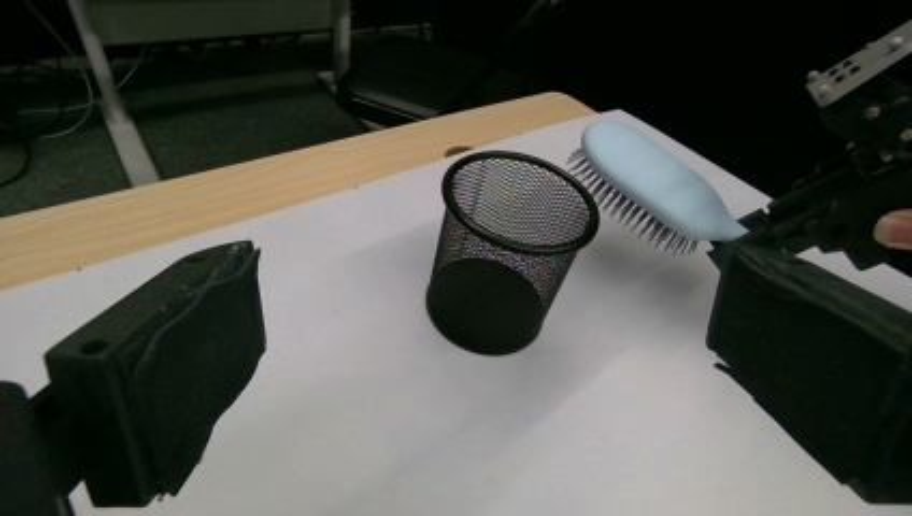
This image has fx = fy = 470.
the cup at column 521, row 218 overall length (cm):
13
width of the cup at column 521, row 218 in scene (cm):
8
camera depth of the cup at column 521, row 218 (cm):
31
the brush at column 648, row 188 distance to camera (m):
0.32
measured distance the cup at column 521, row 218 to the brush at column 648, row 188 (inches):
4
